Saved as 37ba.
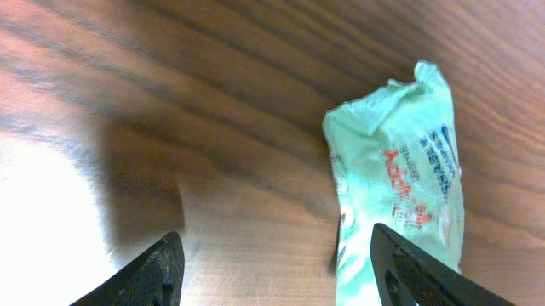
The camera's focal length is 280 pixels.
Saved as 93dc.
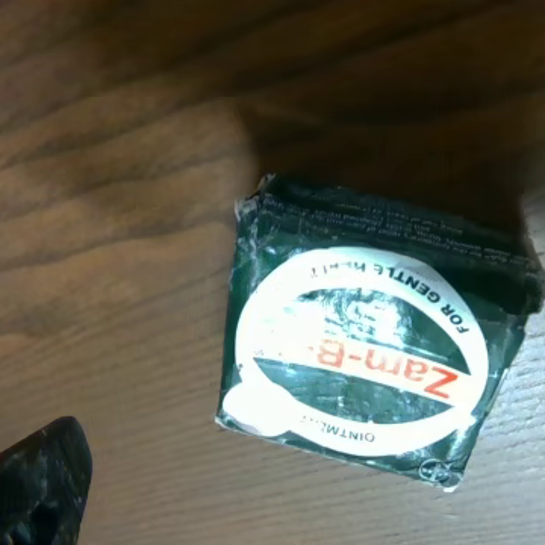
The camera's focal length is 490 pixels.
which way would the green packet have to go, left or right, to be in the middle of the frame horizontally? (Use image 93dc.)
Left.

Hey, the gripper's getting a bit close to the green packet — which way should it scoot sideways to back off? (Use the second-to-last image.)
Left.

